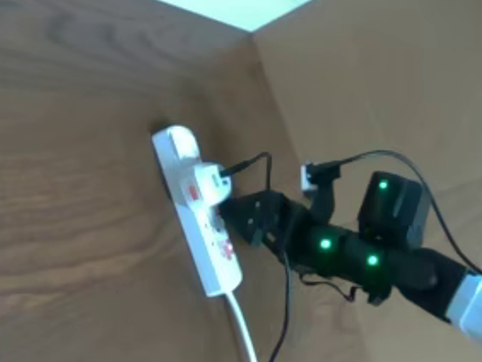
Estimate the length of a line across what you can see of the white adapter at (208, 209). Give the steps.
Real span ~ 20.2 cm
Edges: (178, 127), (236, 286)
Span in pixels = sqrt((236 - 178)**2 + (286 - 127)**2) = 169 px
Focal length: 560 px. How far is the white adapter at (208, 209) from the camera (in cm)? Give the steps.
Depth = focal length * real span / span in pixels = 560 * 20.2 / 169 = 66.9 cm
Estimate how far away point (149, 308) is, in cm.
55.3
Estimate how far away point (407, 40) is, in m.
0.949
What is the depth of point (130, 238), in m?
0.570
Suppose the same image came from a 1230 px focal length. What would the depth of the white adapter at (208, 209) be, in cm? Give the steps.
Depth = focal length * real span / span in pixels = 1230 * 20.2 / 169 = 147.0 cm
